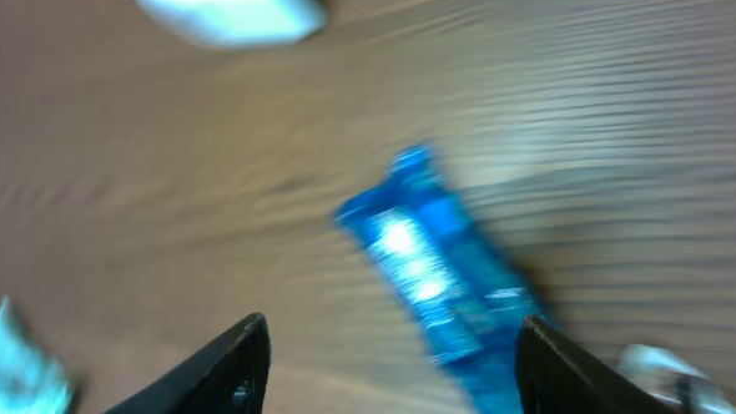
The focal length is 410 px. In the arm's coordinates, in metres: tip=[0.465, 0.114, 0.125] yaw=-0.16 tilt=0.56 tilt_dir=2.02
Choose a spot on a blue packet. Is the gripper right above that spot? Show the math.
Blue packet: at (467, 297)
Spot straight below the gripper: (467, 262)
Gap right in the image ≈ 0.002 m
Gap up in the image ≈ -0.016 m
Image right, in the arm's axes = (cos(yaw), sin(yaw)) = (cos(-0.16), sin(-0.16)) = (0.987, -0.159)
Image up, in the arm's axes = (-sin(yaw), cos(yaw)) = (0.159, 0.987)
Move = gap right * image right + gap up * image up = 0.002 * (0.987, -0.159) + (-0.016) * (0.159, 0.987) = (-0.001, -0.016) m
Goal = tip + move = (0.465, 0.114) + (-0.001, -0.016) = (0.464, 0.098) m
Distance to move = sqrt((-0.001)^2 + (-0.016)^2) = 0.016 m
Lined up (within 0.02 m)? 0.016 < 0.02, so yes
